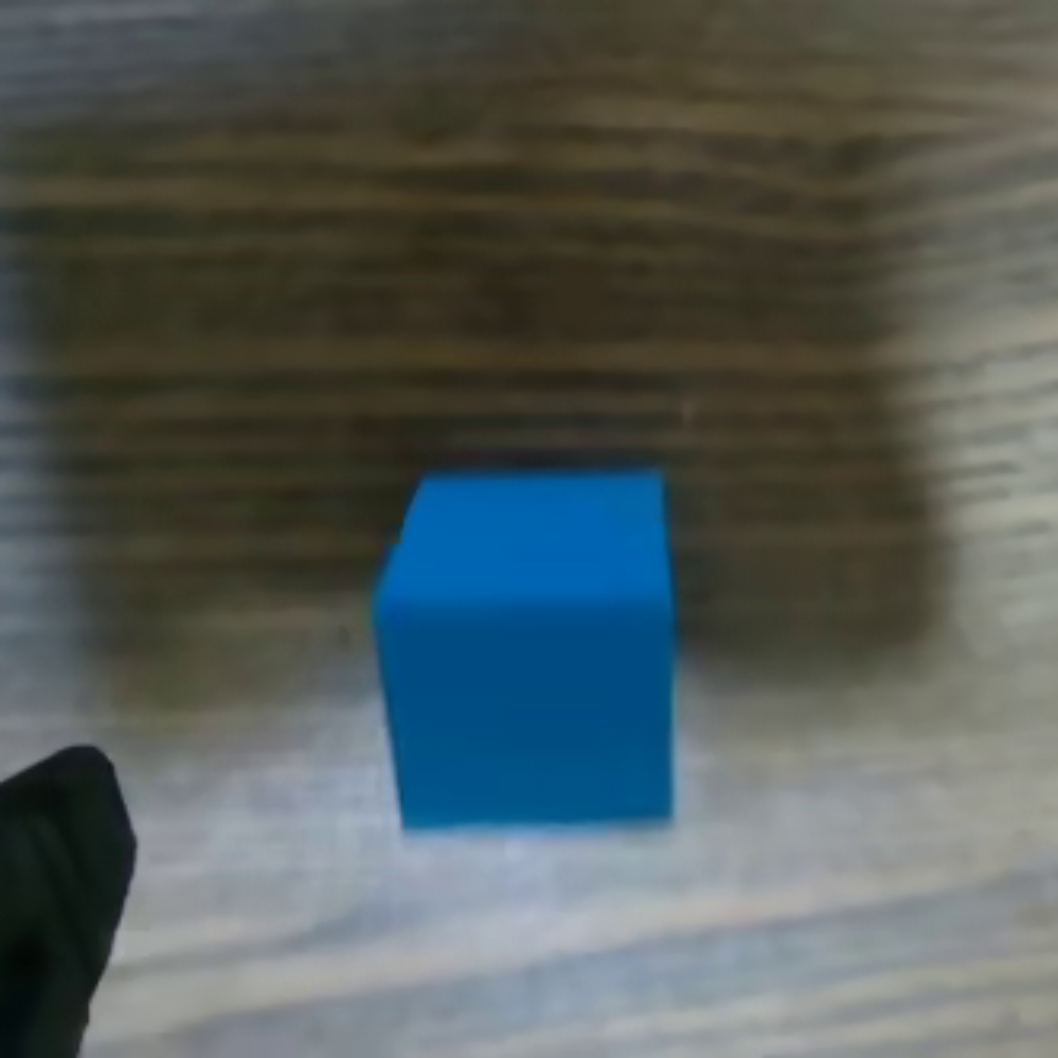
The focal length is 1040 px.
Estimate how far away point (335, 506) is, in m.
0.112
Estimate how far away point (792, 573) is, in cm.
11.6
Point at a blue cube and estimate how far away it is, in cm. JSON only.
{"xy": [525, 617], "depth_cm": 8.8}
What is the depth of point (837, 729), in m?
0.125
